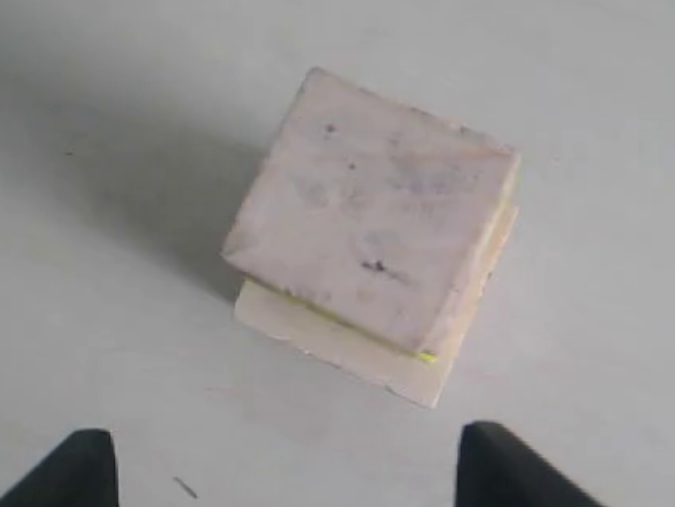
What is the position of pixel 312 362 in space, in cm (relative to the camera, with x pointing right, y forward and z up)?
(-1.2, 36.7, -5.1)

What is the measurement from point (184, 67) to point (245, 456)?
188 mm

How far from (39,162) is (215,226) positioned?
93 millimetres

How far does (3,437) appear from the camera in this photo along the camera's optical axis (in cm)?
36.8

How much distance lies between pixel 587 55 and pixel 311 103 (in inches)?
10.67

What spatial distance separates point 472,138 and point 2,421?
311 mm

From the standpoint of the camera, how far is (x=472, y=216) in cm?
14.0

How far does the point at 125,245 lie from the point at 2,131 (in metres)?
0.084

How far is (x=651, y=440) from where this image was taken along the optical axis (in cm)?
36.0

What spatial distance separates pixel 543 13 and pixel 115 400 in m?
0.270

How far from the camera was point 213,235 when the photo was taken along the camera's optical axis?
373mm

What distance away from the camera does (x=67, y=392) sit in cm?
37.0

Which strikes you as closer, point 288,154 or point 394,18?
point 288,154

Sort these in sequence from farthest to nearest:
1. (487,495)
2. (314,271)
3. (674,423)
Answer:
(674,423) → (314,271) → (487,495)

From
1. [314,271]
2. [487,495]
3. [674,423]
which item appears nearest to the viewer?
[487,495]

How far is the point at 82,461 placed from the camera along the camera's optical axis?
10.1 centimetres

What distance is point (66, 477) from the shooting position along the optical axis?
9.6cm

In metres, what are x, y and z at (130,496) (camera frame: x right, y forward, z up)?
(-0.097, 0.365, -0.115)

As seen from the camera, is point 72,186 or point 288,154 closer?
point 288,154

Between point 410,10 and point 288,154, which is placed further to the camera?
point 410,10

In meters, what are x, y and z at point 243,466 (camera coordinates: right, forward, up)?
(-0.044, 0.364, -0.099)

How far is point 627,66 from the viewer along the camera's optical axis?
1.230 ft

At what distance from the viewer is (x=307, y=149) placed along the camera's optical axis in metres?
0.141
